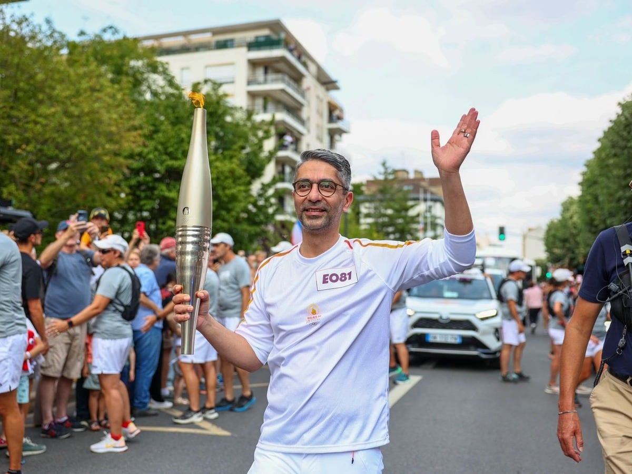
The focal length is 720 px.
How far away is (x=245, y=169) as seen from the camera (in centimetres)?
3503

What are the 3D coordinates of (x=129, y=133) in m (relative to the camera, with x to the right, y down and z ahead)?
(-5.87, -3.27, 22.66)

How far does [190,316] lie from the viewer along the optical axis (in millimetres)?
2557

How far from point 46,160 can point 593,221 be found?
22397 millimetres

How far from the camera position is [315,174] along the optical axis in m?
2.94

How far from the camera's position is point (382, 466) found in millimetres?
2865

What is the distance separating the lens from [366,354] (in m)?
2.81

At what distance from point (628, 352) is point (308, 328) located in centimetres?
138

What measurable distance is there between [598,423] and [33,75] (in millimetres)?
19053

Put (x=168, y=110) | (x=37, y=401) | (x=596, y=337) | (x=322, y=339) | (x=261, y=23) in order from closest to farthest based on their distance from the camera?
1. (x=322, y=339)
2. (x=37, y=401)
3. (x=596, y=337)
4. (x=168, y=110)
5. (x=261, y=23)

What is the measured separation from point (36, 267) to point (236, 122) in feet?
95.4

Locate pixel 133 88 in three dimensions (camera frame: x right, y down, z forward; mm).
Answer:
(-8872, -7208, 34906)

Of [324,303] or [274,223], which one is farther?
[274,223]

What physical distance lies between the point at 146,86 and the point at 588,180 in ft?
79.7

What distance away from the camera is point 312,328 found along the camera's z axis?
9.22 ft

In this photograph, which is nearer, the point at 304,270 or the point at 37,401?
the point at 304,270

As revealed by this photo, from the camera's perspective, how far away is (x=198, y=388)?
810 centimetres

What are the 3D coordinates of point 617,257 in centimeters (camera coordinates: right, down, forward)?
(132, 9, 314)

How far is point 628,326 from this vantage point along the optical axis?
3.05 m

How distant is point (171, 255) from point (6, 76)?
12.4m

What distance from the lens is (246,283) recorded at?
9195 mm

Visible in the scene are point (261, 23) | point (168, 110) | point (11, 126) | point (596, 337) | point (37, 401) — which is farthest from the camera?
point (261, 23)

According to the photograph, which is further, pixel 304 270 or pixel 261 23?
pixel 261 23
